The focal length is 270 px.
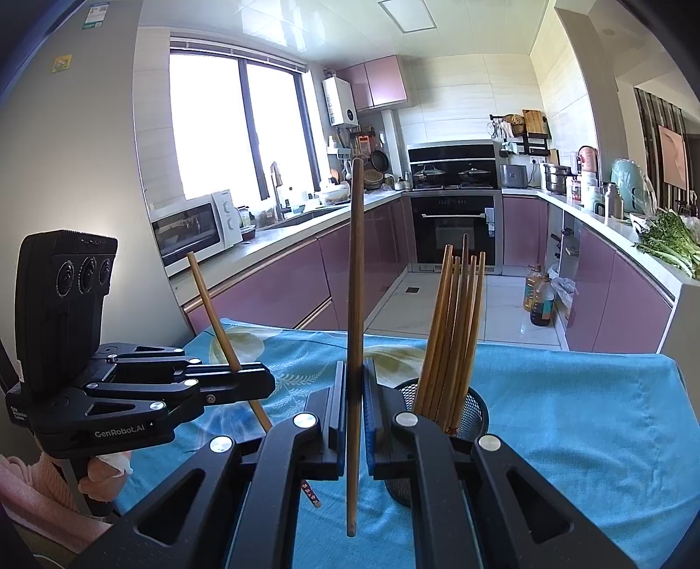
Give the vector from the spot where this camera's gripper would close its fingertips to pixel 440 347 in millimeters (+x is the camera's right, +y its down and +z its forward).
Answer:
(71, 0, 79)

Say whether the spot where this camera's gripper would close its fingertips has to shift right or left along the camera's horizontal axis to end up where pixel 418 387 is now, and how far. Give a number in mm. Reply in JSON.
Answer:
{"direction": "right", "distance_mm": 54}

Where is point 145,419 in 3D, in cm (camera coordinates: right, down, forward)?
(-9.0, 5.1, 8.3)

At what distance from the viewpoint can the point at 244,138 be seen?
153.5cm

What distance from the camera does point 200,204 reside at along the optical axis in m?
0.859

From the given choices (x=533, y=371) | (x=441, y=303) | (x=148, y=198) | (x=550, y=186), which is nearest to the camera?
(x=441, y=303)

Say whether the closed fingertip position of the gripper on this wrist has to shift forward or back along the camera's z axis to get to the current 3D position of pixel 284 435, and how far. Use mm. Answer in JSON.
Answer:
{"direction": "back", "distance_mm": 57}

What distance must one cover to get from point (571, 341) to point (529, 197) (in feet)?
4.403

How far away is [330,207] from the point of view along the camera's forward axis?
195.7 centimetres

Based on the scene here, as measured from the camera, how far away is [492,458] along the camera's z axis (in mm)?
58

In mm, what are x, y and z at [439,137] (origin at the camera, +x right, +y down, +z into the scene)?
(925, -1734, 2329)

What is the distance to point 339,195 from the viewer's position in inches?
83.97

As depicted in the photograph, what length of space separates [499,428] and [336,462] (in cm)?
26.1

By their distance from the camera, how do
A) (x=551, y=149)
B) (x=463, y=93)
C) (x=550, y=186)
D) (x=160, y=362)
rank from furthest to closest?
(x=463, y=93), (x=551, y=149), (x=550, y=186), (x=160, y=362)

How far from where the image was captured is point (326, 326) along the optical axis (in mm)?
1343

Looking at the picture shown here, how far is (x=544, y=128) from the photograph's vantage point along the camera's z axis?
1.714m

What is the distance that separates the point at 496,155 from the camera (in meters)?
2.071

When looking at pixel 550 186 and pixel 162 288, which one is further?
pixel 550 186

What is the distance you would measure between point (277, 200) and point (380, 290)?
0.986 metres

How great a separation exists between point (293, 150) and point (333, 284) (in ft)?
4.876

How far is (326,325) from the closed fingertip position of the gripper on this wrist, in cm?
122.3

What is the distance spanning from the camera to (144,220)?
0.452m

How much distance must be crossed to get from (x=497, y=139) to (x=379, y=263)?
6.079 ft

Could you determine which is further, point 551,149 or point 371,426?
point 551,149

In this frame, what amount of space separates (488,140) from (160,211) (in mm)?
2738

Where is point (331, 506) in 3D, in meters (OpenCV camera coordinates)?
(-0.019, 0.197, 0.204)

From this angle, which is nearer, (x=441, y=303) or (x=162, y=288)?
(x=441, y=303)
